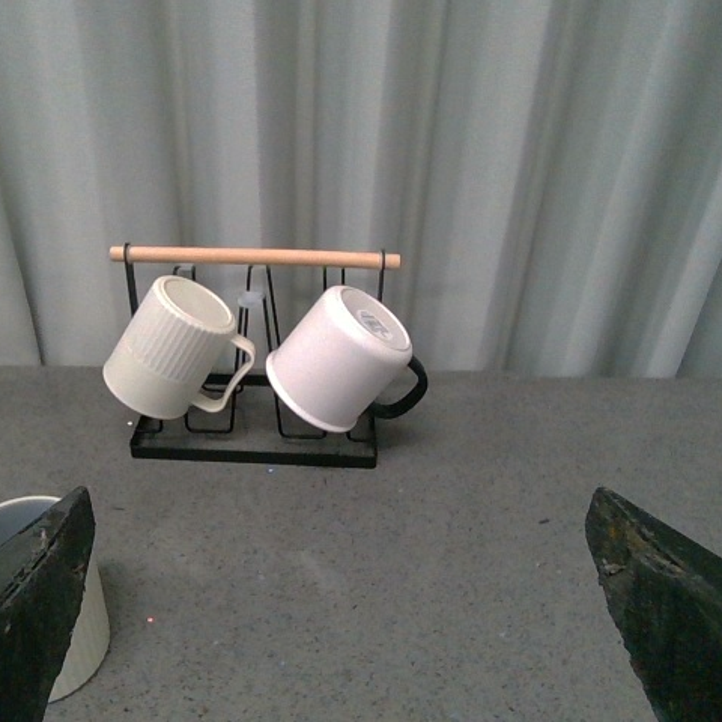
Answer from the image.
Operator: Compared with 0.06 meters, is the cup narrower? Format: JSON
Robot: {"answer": false}
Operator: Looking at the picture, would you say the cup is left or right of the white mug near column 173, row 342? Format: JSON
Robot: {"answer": "right"}
